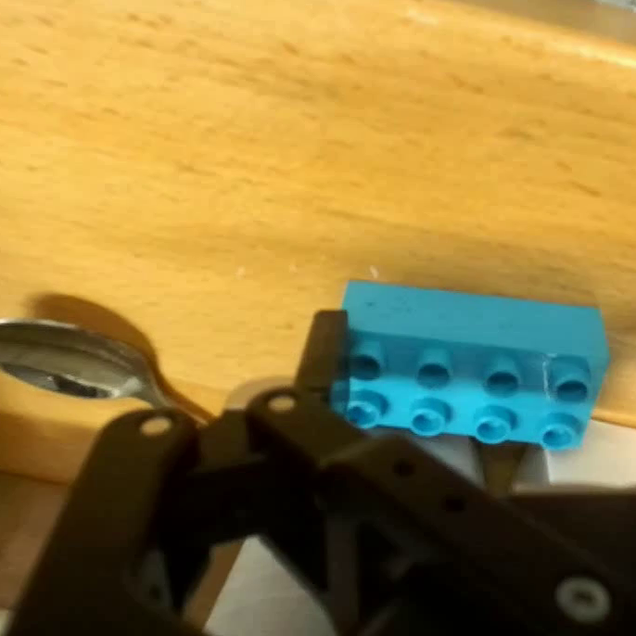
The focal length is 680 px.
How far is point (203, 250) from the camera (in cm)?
16.5
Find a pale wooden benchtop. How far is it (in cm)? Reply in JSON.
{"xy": [418, 173], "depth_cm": 14.9}
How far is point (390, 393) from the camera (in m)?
0.158
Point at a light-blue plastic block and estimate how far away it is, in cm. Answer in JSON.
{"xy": [474, 358], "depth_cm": 15.5}
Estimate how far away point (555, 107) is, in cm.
13.8
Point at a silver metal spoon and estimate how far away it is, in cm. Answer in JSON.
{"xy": [61, 349], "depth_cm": 17.6}
